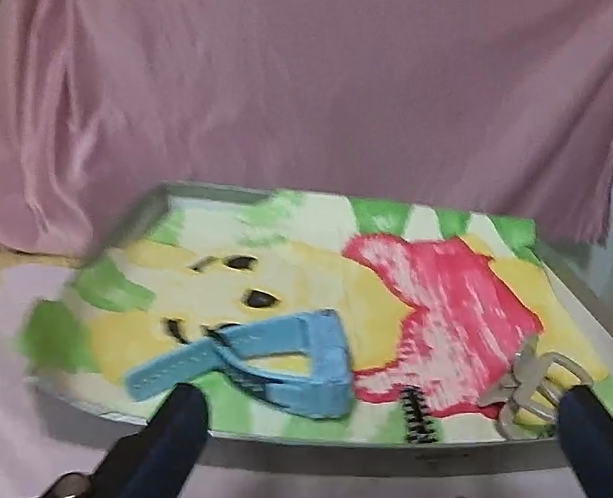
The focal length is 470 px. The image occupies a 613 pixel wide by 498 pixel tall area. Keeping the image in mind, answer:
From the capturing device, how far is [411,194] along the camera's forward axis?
1.026 metres

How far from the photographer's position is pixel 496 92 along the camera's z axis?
945mm

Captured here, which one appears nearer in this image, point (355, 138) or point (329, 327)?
point (329, 327)

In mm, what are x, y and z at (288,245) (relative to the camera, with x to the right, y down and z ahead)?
(-14, -3, 365)

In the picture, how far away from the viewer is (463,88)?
37.10 inches

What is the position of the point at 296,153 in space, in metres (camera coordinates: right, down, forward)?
(-0.024, -0.201, 0.970)

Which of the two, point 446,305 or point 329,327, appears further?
point 446,305

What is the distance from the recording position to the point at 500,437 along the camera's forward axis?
0.685 feet

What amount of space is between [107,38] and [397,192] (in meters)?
0.711

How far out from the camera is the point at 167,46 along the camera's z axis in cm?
84.1

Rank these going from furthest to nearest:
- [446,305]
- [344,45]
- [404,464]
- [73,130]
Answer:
[344,45]
[73,130]
[446,305]
[404,464]

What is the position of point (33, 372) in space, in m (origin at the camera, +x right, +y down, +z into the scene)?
(-0.117, 0.050, 0.167)

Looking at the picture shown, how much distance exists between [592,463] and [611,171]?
1.245 metres

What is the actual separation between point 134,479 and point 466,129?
3.377ft

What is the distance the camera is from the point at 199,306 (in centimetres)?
28.6

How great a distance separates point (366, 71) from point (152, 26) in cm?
45.3

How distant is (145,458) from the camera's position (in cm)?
8.0

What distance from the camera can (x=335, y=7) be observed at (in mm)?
864

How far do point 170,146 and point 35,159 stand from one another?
0.900 feet

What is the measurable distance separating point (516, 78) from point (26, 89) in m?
1.059

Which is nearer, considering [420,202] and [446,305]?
[446,305]

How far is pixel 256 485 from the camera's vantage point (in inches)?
7.08

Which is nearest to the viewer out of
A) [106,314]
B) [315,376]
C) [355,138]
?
[315,376]
